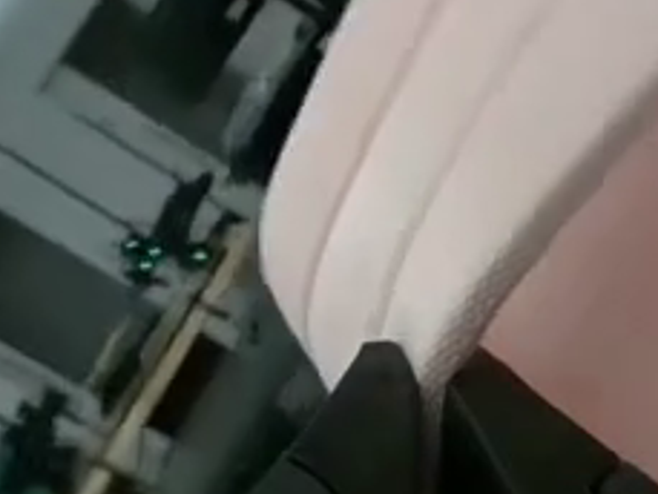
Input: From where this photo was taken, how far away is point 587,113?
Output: 0.10 m
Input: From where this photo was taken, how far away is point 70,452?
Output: 3.32 m
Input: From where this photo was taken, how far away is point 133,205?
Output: 4.19 m
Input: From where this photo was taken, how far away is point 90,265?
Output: 4.04 m
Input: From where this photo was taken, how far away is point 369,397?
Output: 0.09 m
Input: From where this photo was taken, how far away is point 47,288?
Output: 4.03 m
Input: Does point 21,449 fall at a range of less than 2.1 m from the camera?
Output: no
